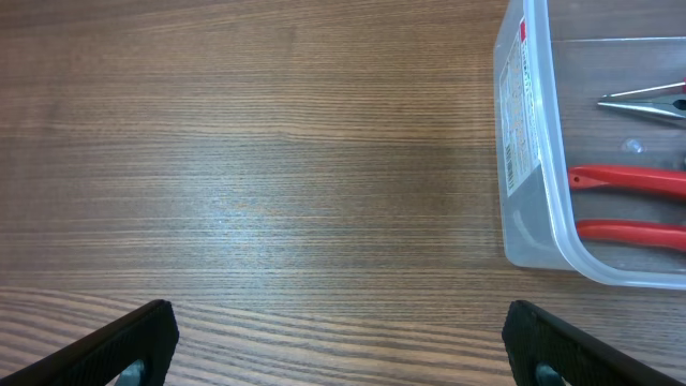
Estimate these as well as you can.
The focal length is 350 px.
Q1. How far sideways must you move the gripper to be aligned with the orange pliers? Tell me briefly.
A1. From here, 0.179 m right.

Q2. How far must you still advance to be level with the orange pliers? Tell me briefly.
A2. That'd be 0.114 m.

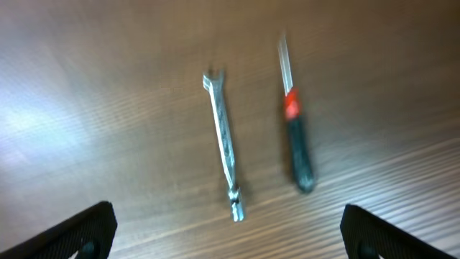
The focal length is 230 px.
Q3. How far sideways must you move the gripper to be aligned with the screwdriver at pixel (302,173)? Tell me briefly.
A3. From here, 0.070 m right.

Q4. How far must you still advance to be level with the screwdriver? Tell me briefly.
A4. That'd be 0.110 m.

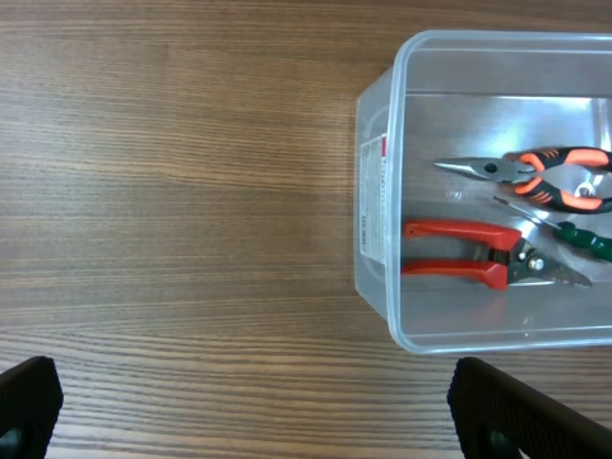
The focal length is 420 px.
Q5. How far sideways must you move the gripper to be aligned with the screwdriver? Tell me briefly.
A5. From here, 0.292 m right.

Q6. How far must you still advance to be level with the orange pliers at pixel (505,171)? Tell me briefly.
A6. That'd be 0.250 m.

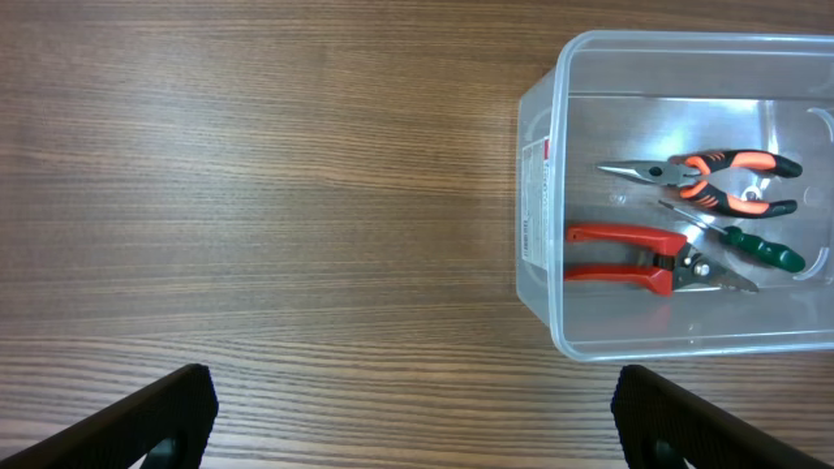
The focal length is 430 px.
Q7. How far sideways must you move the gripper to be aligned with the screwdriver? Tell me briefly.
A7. From here, 0.290 m right.

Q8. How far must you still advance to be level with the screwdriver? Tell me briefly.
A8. That'd be 0.232 m.

